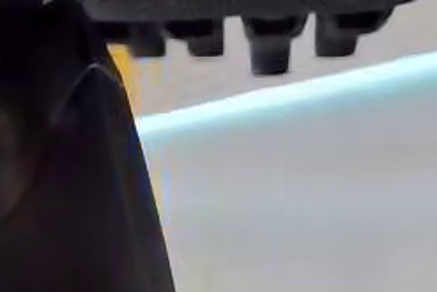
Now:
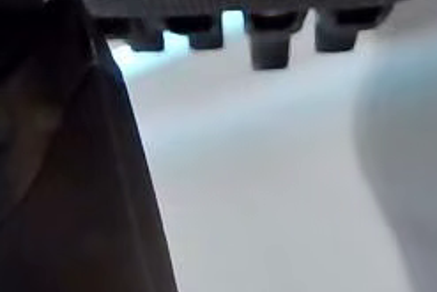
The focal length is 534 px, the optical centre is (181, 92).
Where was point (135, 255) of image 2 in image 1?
on the gripper
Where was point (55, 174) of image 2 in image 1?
on the gripper
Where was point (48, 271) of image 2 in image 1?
on the gripper
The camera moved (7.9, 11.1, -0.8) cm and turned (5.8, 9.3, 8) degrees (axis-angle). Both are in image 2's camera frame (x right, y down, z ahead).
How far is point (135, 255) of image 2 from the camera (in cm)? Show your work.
Same point in image 1: it moves with the camera, so can't triangulate
Depth ≈ 7.9 cm
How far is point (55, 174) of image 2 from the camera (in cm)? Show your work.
Same point in image 1: it moves with the camera, so can't triangulate
Depth ≈ 6.7 cm
